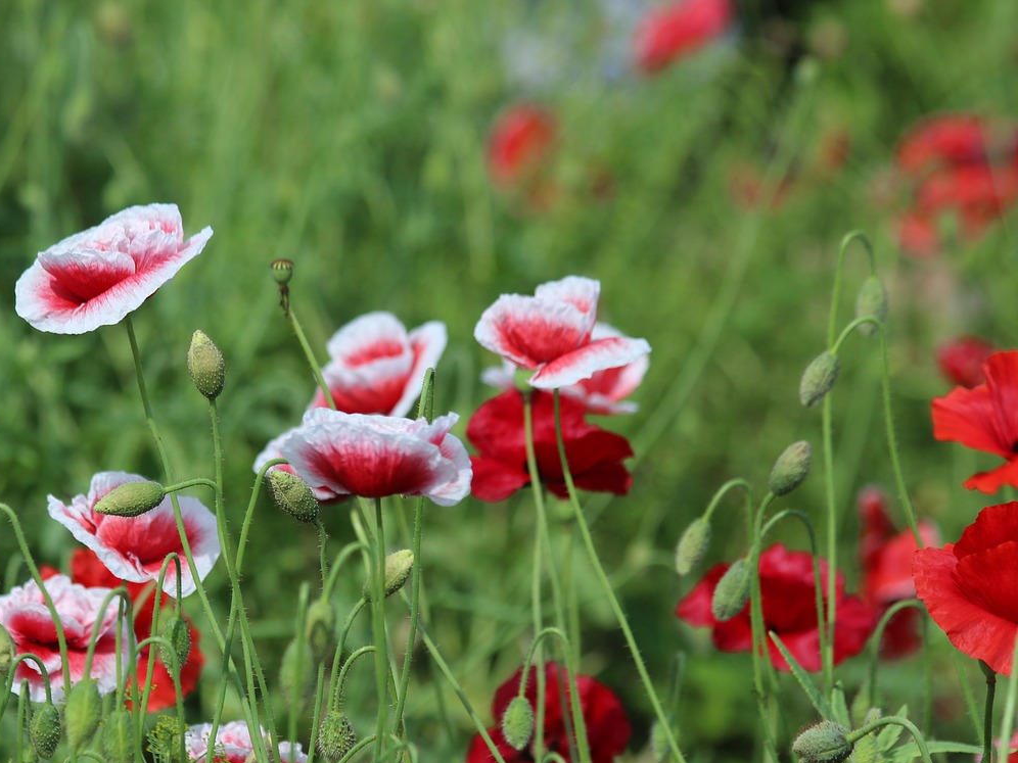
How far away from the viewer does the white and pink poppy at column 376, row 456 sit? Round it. 50 centimeters.
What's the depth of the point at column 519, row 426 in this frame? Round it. 62 centimeters.
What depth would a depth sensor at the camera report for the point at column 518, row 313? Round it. 58 centimeters.
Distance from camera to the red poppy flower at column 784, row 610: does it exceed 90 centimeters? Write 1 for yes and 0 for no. 0
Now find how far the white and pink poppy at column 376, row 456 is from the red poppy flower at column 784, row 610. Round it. 20 centimeters.
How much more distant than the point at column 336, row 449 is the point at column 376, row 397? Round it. 11 centimeters.
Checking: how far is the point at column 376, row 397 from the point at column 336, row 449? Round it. 11 centimeters.
